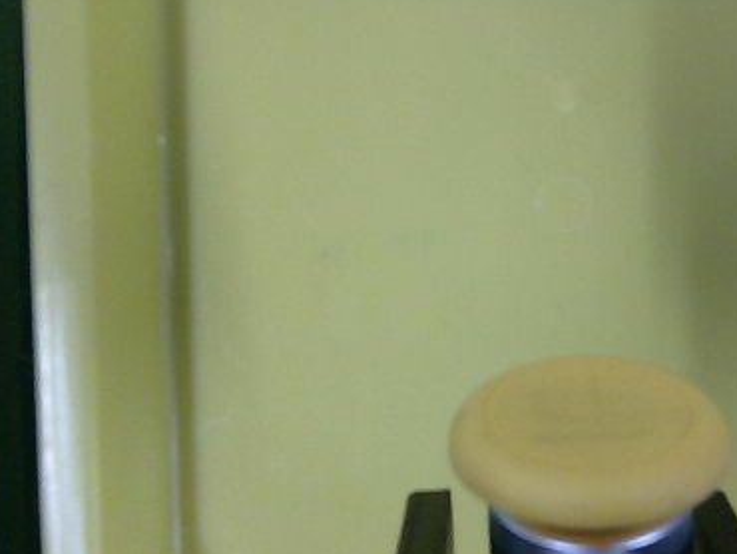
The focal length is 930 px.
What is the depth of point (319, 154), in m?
0.25
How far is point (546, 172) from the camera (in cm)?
25.5
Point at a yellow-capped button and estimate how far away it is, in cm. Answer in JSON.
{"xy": [584, 447], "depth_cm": 13.5}
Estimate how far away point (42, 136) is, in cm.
21.9
